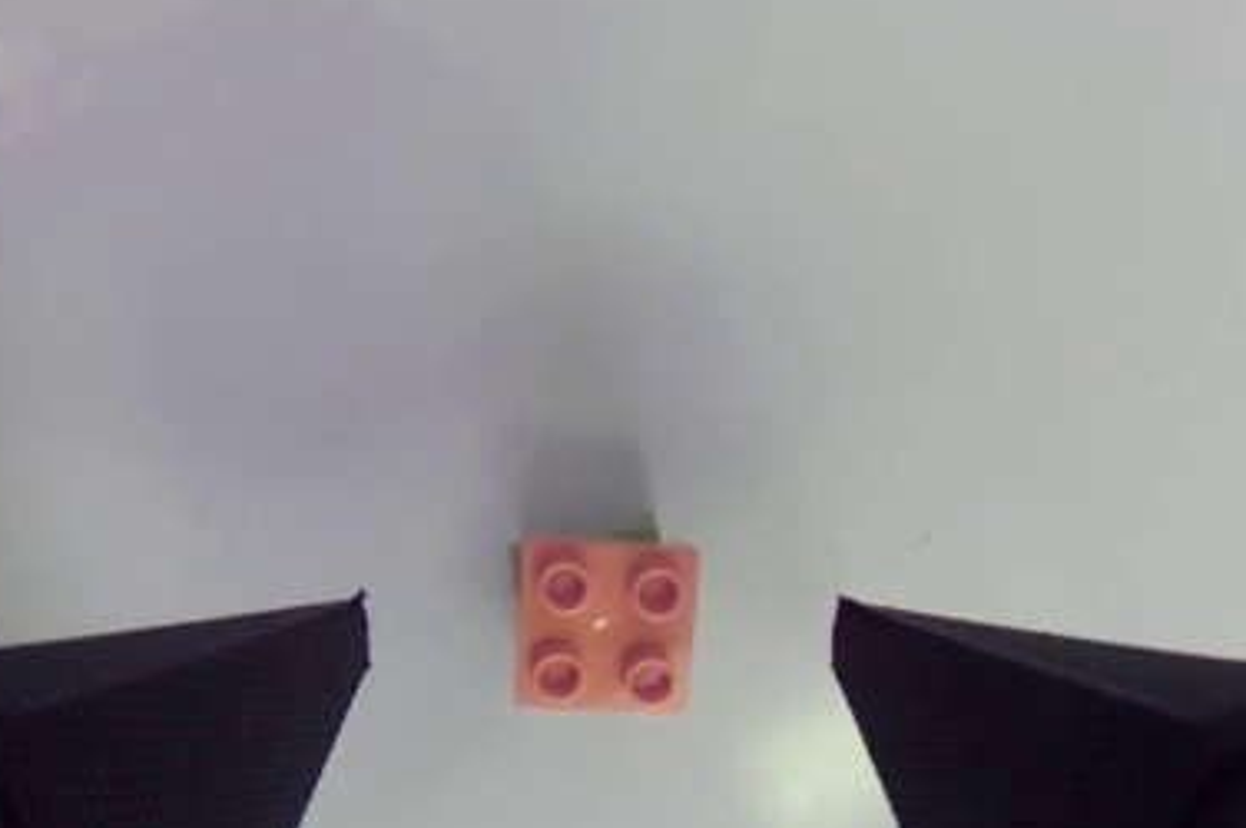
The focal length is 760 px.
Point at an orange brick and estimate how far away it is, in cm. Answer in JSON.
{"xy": [608, 627], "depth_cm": 13.4}
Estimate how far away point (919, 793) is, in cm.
7.8
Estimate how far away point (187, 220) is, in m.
0.176
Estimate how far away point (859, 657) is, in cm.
9.8
